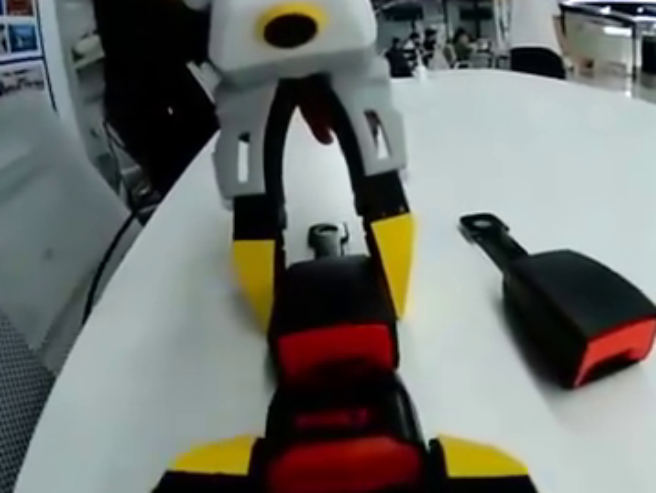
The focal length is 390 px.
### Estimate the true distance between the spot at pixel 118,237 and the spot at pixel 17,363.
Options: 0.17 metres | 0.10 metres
0.17 metres

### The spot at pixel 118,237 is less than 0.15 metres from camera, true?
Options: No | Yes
No

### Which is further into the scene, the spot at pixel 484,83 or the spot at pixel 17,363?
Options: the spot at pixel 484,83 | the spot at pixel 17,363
the spot at pixel 484,83

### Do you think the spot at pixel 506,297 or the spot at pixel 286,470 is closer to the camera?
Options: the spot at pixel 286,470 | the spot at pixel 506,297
the spot at pixel 286,470

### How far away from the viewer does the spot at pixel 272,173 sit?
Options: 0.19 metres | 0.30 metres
0.19 metres

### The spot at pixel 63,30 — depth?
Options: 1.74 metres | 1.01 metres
1.74 metres

